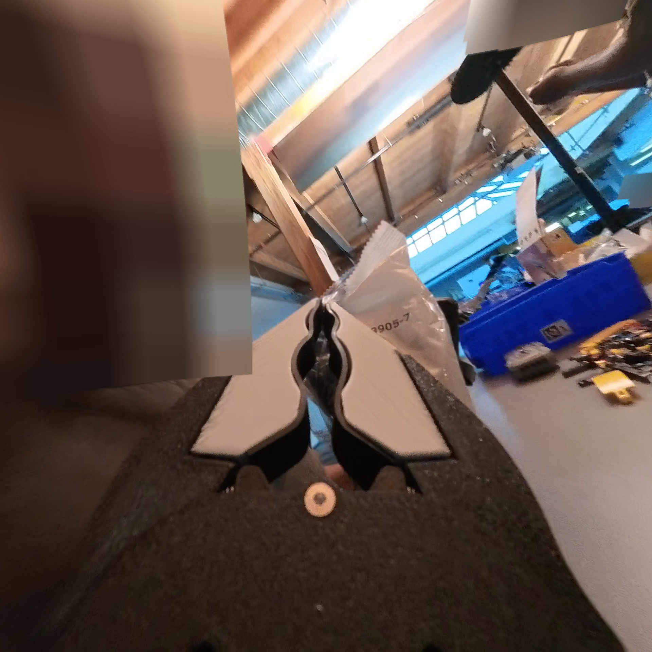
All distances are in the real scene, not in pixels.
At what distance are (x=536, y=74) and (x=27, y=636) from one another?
6.397 meters

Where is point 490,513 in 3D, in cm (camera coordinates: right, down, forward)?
(3.2, 3.7, 5.4)

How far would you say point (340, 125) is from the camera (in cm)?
226.6

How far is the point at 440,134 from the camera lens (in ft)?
14.803

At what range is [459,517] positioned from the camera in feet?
0.163

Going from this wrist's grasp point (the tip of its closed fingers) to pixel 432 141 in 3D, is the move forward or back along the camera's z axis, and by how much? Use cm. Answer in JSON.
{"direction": "forward", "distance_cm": 441.6}

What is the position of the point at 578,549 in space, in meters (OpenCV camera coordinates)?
(0.149, 0.132, 0.161)

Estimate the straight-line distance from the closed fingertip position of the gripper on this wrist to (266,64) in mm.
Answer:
2979

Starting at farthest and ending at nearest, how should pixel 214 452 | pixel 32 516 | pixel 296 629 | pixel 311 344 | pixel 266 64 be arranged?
1. pixel 266 64
2. pixel 32 516
3. pixel 311 344
4. pixel 214 452
5. pixel 296 629

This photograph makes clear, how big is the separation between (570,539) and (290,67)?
239.8 cm

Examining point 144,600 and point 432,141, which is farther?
point 432,141

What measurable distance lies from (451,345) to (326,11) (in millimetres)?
2447

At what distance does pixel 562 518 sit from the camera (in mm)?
185

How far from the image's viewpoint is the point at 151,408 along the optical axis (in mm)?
219

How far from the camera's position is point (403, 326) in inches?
5.84

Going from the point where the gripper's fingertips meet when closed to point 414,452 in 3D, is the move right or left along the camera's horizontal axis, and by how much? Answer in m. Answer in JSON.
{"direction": "right", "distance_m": 0.021}

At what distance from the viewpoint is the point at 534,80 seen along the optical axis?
410.7 centimetres

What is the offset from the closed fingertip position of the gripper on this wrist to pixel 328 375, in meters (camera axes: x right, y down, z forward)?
(0.001, 0.040, -0.012)

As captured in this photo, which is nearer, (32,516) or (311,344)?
(311,344)

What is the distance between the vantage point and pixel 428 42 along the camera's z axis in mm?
2024

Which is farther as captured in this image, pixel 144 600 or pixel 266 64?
pixel 266 64

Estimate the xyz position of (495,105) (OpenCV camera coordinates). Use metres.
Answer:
(2.744, -3.576, 4.435)

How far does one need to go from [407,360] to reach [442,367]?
2.38 inches

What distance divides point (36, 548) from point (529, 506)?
18.9 cm

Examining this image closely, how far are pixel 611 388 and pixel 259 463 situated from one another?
366 mm

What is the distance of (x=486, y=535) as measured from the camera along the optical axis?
0.047 m

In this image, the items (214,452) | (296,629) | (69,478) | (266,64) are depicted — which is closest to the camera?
(296,629)
